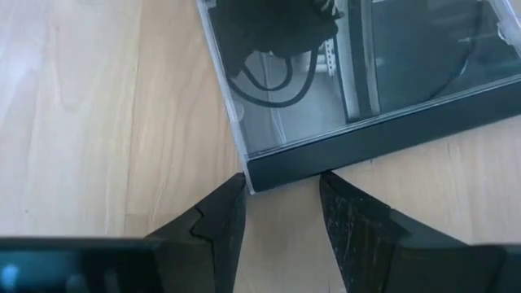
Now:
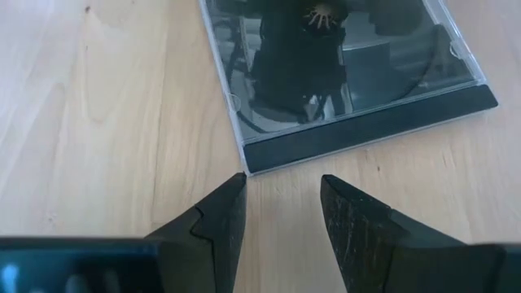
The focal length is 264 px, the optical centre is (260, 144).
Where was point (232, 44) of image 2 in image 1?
out of view
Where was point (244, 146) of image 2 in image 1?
moved
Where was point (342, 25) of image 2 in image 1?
out of view
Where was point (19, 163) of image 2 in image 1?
out of view
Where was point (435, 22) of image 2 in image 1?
out of view
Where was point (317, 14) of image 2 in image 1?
out of view
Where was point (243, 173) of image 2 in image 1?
on the gripper
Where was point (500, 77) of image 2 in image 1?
out of view
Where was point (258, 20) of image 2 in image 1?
out of view
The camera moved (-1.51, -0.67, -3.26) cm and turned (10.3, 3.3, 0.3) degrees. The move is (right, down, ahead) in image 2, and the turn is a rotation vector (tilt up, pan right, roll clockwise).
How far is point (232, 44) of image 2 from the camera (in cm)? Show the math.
In image 1: out of view, so can't triangulate
Depth ~ 13.5 cm
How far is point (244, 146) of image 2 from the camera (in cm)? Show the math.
In image 1: it moved, so can't triangulate
Depth ~ 12.0 cm
